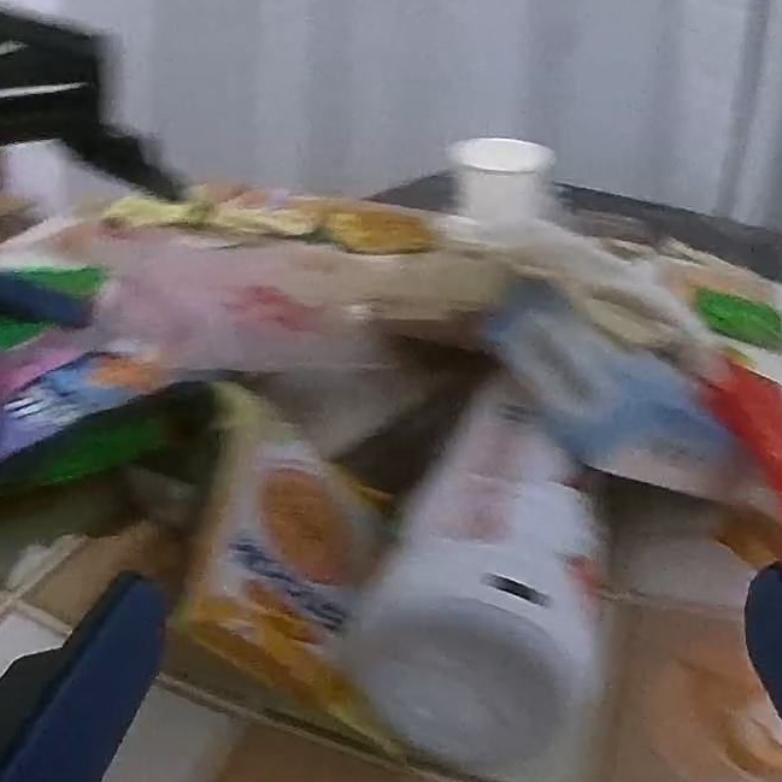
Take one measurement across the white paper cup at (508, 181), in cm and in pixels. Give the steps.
Real size: about 6.9 cm
Edges: (456, 181), (546, 181)
Size in the image = 546 - 456 = 90 px
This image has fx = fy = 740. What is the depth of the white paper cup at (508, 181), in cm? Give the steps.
Distance from the camera = focal length * real size / size in the image = 740 * 6.9 / 90 = 56.7 cm
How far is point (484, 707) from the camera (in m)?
0.175
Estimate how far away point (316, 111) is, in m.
1.288
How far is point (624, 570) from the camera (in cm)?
27.9
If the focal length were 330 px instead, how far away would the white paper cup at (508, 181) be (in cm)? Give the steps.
Distance from the camera = focal length * real size / size in the image = 330 * 6.9 / 90 = 25.3 cm
